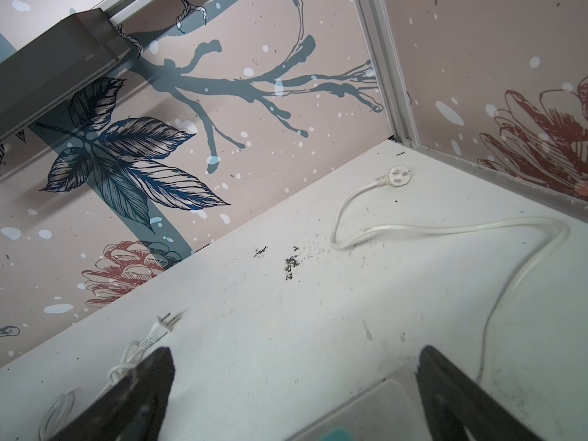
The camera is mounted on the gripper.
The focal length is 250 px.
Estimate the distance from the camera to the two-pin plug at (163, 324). 40.2 cm
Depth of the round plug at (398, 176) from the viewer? 39.0 cm
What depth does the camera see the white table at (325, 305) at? 29.6 cm
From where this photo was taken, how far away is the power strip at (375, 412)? 19.6 cm
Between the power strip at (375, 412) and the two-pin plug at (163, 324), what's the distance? 34.3 cm
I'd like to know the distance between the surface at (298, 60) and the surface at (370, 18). 15.0 cm
